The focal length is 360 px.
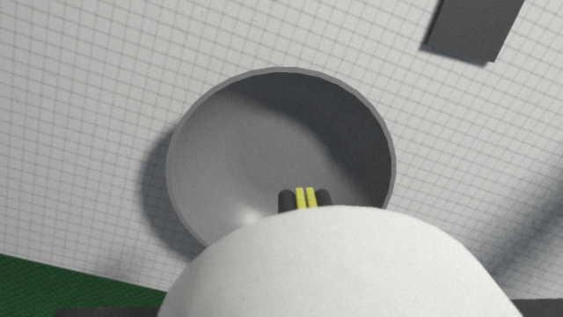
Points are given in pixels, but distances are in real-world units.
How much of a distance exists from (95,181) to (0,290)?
54.67 inches

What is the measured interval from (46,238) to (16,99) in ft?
0.378

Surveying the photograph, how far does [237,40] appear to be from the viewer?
8.89 inches

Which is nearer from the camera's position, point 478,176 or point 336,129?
point 336,129

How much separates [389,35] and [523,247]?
0.225m

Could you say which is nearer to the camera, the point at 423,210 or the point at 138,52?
the point at 138,52

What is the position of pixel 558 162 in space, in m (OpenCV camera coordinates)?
(0.212, 0.003, 0.273)

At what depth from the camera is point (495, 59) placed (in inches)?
9.12

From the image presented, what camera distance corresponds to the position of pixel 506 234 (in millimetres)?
302

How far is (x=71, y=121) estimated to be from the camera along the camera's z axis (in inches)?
9.65

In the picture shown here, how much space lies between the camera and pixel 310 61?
0.765 feet

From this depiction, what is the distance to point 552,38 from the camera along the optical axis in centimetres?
23.2

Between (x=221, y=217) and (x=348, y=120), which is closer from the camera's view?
(x=348, y=120)

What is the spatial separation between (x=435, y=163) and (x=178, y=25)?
0.675 feet

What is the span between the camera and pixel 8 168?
10.18 inches

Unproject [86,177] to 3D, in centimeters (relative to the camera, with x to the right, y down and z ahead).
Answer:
(-14.4, 1.4, 26.4)

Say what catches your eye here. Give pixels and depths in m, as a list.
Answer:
- bowl [275, 149]: 0.255 m
- tile [473, 26]: 0.222 m

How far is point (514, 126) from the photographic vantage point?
25.9 centimetres
